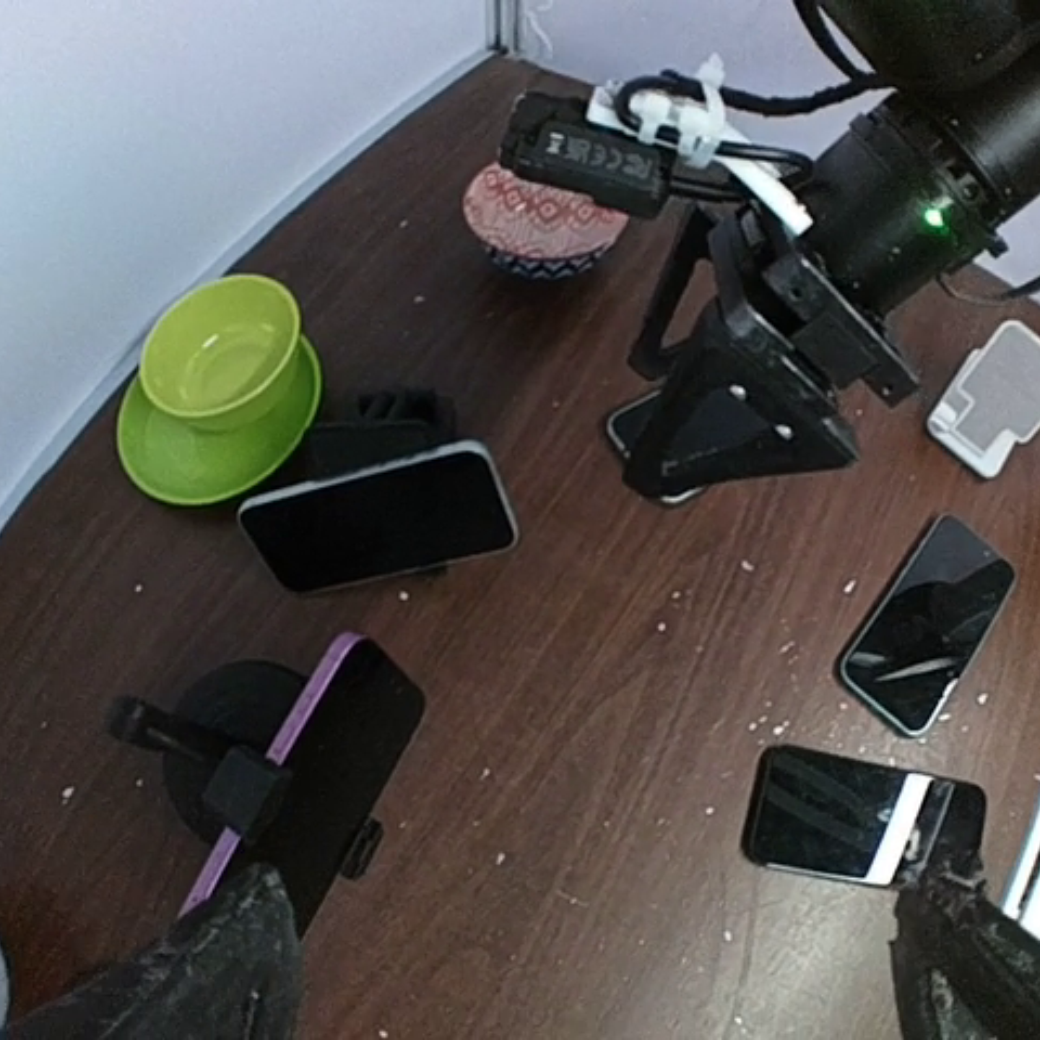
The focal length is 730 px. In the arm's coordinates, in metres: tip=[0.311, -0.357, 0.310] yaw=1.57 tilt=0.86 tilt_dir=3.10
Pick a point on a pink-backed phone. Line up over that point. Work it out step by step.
Pink-backed phone: pixel (341, 648)
Where the gripper would land: (566, 877)
Gap right in the image ≈ -0.082 m
Gap up in the image ≈ 0.076 m
Image right, in the arm's axes = (cos(yaw), sin(yaw)) = (cos(1.57), sin(1.57)) = (0.001, 1.000)
Image up, in the arm's axes = (-sin(yaw), cos(yaw)) = (-1.000, 0.001)
Move = gap right × image right + gap up × image up = -0.082 × (0.001, 1.000) + 0.076 × (-1.000, 0.001) = (-0.076, -0.082) m
Target = tip + move = (0.311, -0.357) + (-0.076, -0.082) = (0.235, -0.439) m
Distance to move = √((-0.076)² + (-0.082)²) = 0.112 m
Lined up already (within 0.02 m)? 0.112 ≥ 0.02, so no
